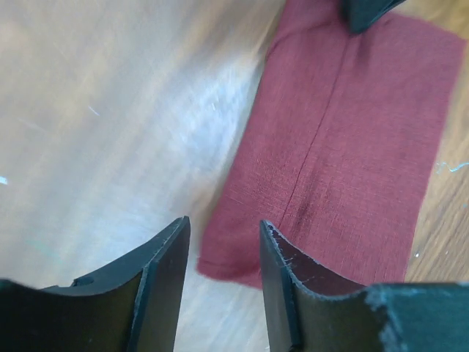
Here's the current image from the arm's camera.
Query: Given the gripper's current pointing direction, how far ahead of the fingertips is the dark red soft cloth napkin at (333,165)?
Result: Approximately 9.0 centimeters
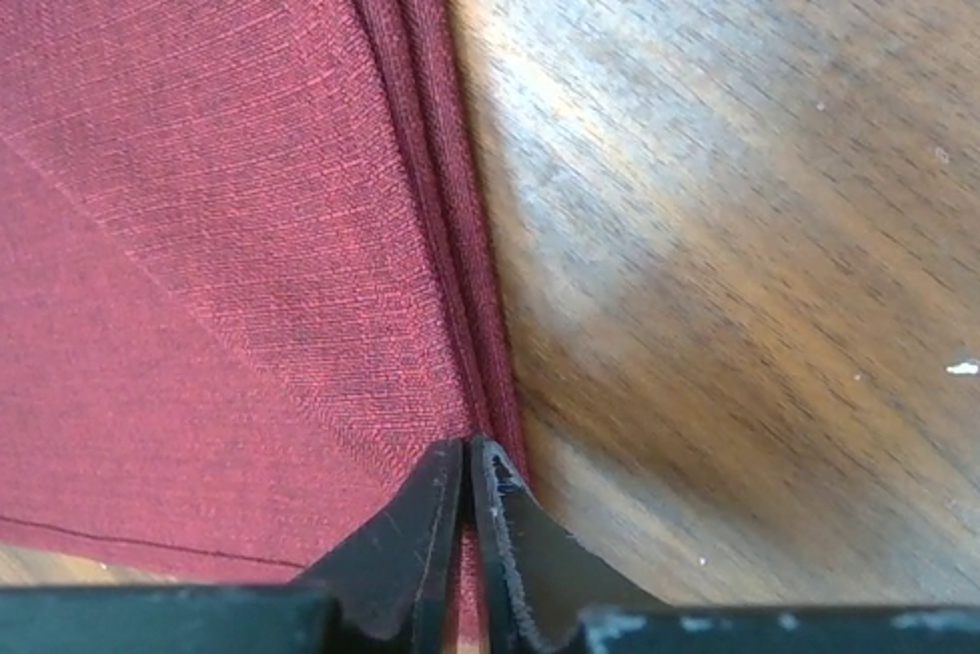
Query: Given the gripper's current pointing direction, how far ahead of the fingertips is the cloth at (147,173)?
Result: Approximately 7.0 centimeters
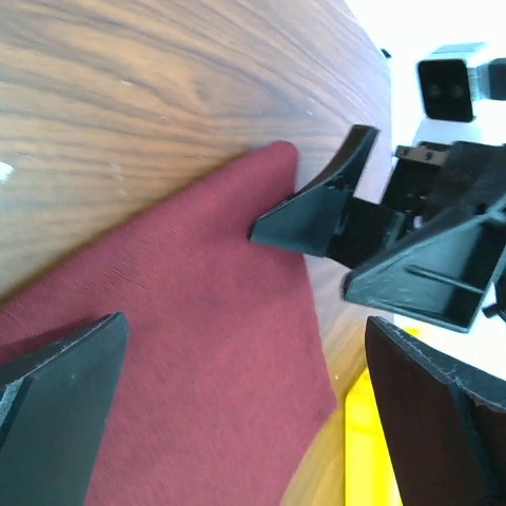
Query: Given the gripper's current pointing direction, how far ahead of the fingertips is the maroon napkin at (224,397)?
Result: Approximately 1.8 centimeters
